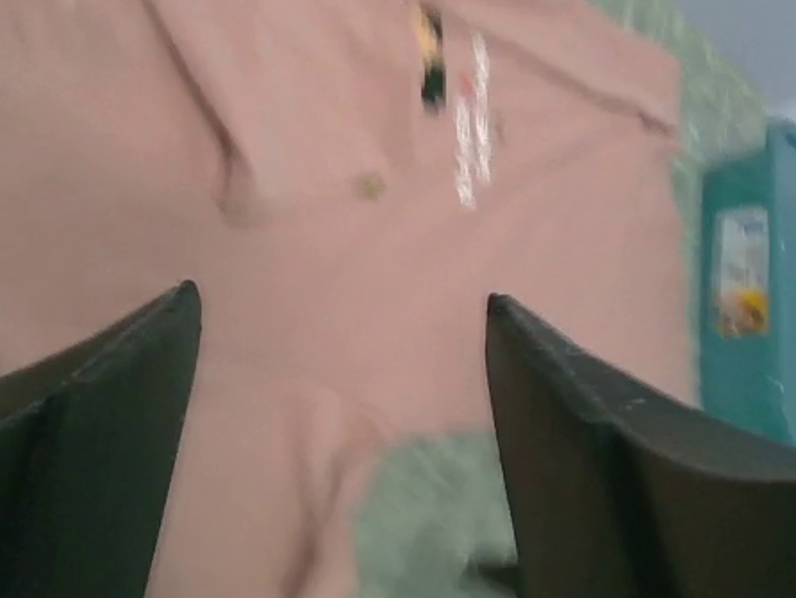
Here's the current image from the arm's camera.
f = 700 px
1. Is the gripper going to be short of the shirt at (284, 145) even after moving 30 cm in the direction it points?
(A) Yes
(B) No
B
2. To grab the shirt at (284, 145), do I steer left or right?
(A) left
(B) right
A
